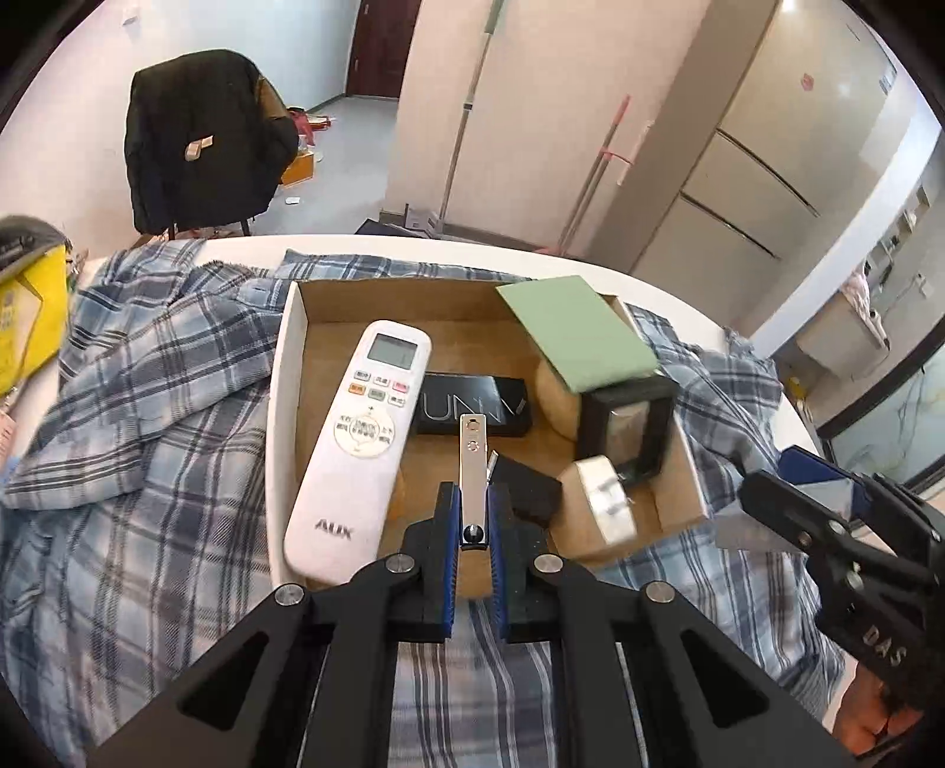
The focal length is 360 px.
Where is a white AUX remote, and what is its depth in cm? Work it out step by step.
Location: (358, 449)
Edge pixels: (316, 440), (400, 463)
Apparent span = √((400 − 316)² + (463 − 440)²) = 87 px
Real span ≈ 4.1 cm
Distance = focal length × real span ÷ apparent span = 360 × 4.1 ÷ 87 = 17.0 cm
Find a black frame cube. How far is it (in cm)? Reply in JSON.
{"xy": [629, 429], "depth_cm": 20.8}
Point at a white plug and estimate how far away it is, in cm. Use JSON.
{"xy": [606, 503], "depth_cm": 16.4}
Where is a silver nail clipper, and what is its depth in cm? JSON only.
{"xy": [474, 473], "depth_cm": 12.9}
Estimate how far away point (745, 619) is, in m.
0.19
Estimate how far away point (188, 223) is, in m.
0.85
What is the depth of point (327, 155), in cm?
184.5
